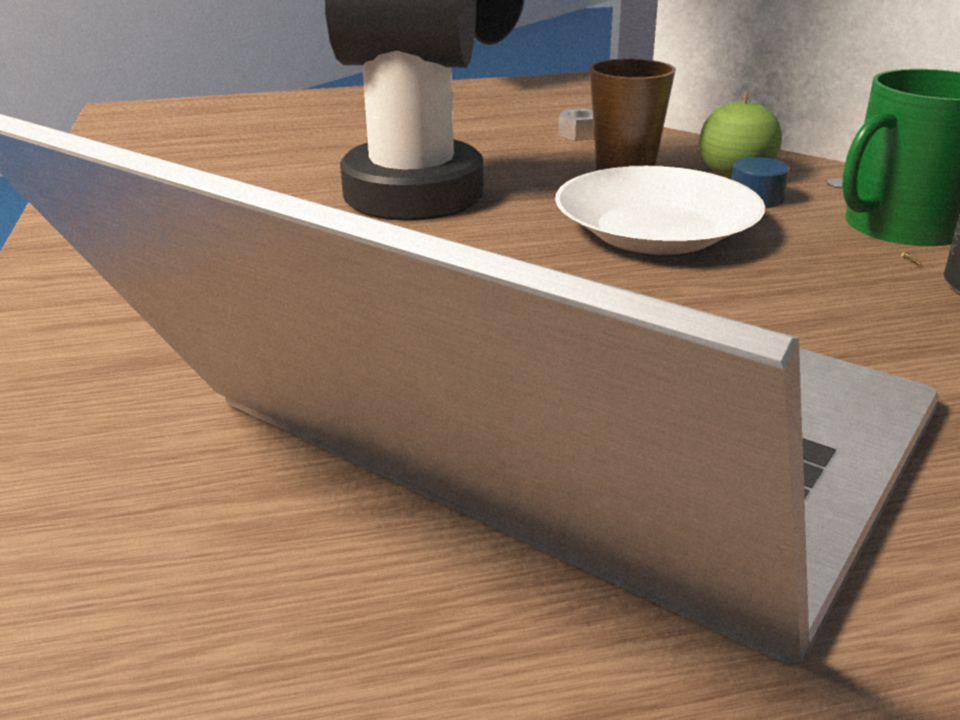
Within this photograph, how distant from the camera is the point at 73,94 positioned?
9.569 feet

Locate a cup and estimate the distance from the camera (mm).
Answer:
(629, 110), 756 mm

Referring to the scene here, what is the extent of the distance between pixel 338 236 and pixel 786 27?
708mm

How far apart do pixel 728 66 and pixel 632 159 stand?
0.173 metres

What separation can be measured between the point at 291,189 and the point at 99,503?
420mm

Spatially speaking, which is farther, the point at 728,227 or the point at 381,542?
the point at 728,227

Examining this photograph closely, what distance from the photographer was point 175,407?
1.636 feet

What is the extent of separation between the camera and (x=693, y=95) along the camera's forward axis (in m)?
0.903

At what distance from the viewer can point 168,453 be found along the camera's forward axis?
462 mm

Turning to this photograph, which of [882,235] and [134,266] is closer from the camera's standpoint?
[134,266]

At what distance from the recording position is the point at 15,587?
38.3 cm

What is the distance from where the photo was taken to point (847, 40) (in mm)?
793

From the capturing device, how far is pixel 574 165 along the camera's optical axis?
0.837 m

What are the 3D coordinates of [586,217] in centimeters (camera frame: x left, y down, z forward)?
(-8.2, -10.9, 70.4)

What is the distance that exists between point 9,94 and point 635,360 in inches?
119.47

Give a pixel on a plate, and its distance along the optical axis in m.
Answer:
(659, 207), 0.734 m

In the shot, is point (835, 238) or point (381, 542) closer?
point (381, 542)

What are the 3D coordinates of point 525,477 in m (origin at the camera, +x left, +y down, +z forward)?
(-0.016, 0.042, 0.329)

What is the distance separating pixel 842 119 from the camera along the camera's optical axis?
823 millimetres
